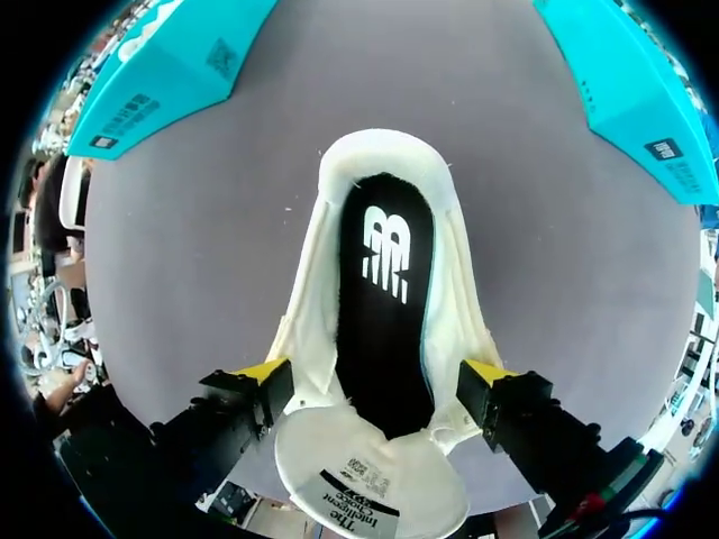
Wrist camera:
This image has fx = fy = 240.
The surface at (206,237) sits 19 centimetres from the camera.
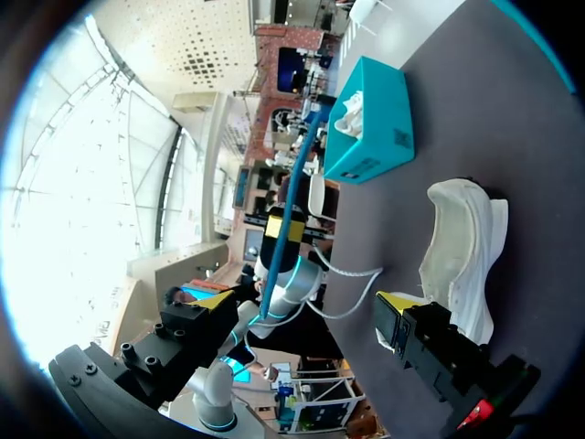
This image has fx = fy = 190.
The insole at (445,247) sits 20 centimetres from the camera.
